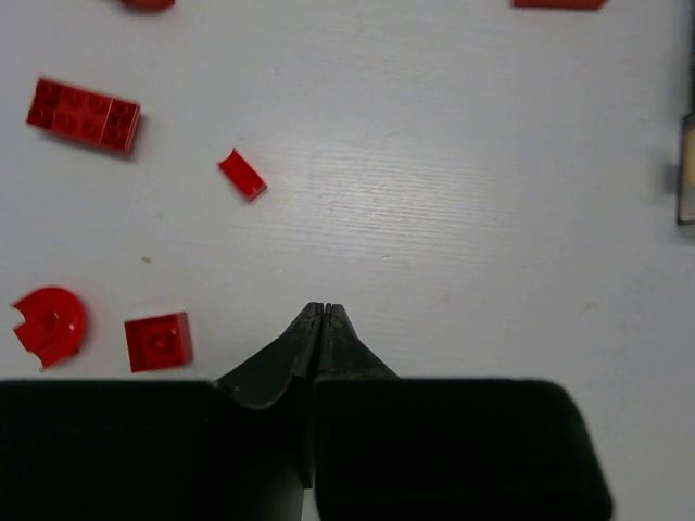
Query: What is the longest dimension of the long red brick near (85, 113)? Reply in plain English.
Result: Probably 6.5 centimetres.
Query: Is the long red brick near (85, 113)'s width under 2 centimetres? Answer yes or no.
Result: no
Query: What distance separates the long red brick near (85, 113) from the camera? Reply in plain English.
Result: The camera is 26.0 centimetres from the long red brick near (85, 113).
